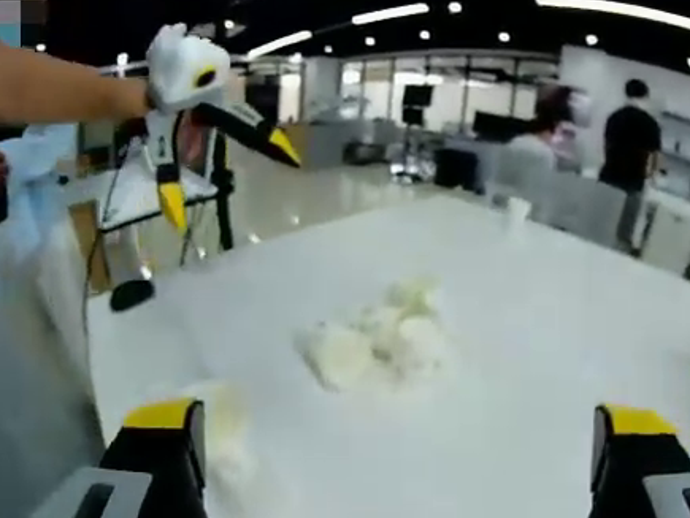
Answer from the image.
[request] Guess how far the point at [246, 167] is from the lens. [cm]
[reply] 580.2 cm
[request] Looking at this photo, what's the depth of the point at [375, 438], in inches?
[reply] 12.7 in
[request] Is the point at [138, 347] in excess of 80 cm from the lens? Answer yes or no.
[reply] no
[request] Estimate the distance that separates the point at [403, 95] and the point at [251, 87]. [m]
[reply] 3.189 m
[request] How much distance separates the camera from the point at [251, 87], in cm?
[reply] 582.2 cm
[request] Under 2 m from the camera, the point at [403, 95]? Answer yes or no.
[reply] no
